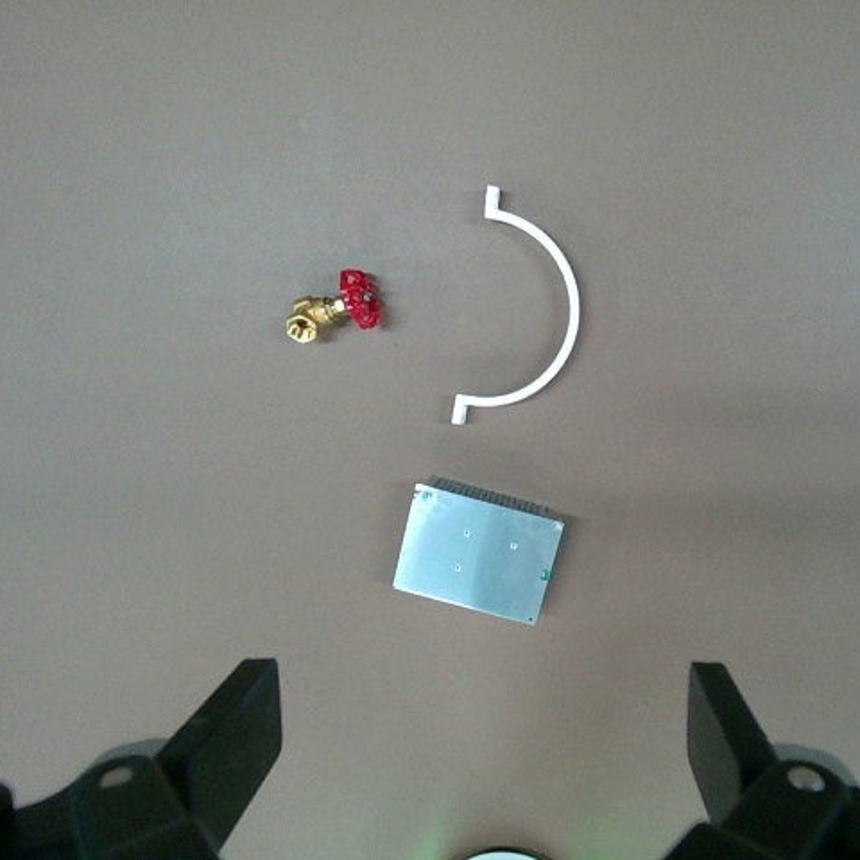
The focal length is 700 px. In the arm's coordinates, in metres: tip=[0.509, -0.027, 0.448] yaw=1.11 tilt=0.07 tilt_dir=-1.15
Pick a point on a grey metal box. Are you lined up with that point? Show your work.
Grey metal box: at (479, 547)
Where the gripper would land: (539, 433)
Error right in the picture ≈ -0.053 m
Error up in the picture ≈ -0.094 m
Picture right, in the arm's axes = (cos(yaw), sin(yaw)) = (cos(1.11), sin(1.11)) = (0.445, 0.896)
Picture up, in the arm's axes = (-sin(yaw), cos(yaw)) = (-0.896, 0.445)
Move = error right × picture right + error up × picture up = -0.053 × (0.445, 0.896) + (-0.094) × (-0.896, 0.445) = (0.061, -0.089) m
Goal = tip + move = (0.509, -0.027) + (0.061, -0.089) = (0.570, -0.116) m
Distance to move = √(0.061² + (-0.089)²) = 0.108 m
Lined up (within 0.02 m)? 0.108 ≥ 0.02, so no
